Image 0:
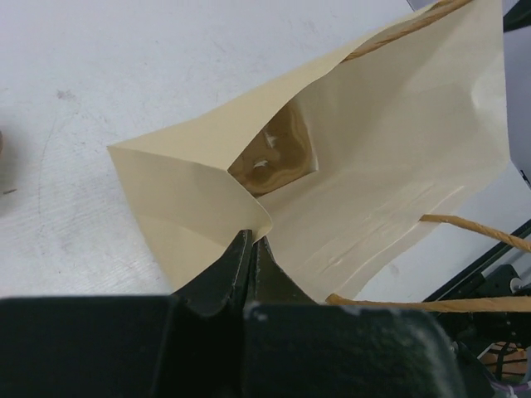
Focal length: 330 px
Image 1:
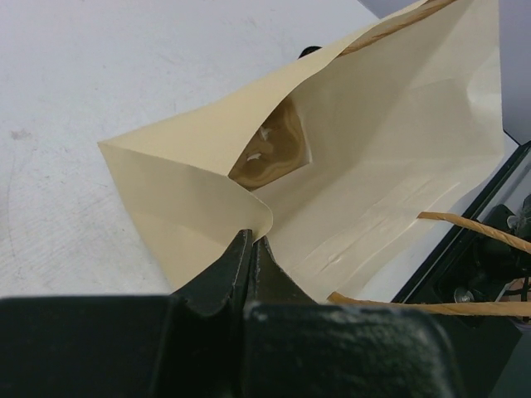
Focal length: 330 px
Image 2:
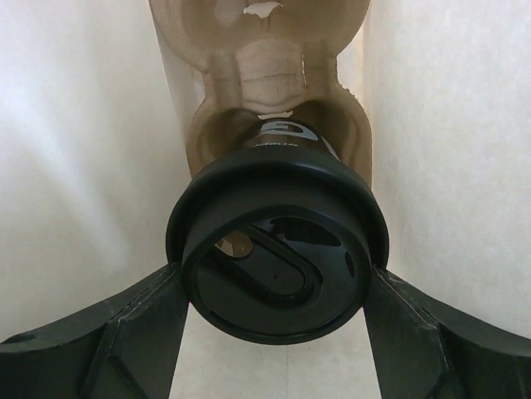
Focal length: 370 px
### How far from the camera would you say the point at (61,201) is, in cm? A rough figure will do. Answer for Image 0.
Approximately 36 centimetres

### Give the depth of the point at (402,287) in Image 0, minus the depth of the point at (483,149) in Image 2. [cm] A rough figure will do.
30 centimetres

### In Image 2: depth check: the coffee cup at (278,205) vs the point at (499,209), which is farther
The point at (499,209)

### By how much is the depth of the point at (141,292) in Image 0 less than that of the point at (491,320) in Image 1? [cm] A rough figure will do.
7 centimetres

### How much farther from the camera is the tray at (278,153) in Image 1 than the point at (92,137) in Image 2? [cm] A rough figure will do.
15 centimetres

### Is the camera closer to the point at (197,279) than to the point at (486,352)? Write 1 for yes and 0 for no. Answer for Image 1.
1

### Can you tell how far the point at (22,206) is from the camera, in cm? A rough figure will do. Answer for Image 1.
Approximately 35 centimetres

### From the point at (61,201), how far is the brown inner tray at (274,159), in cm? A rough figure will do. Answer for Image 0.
Approximately 24 centimetres

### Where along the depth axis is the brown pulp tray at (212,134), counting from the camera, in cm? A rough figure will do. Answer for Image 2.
Approximately 20 centimetres

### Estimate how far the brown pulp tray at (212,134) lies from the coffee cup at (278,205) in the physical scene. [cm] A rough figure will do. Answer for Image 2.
Approximately 9 centimetres

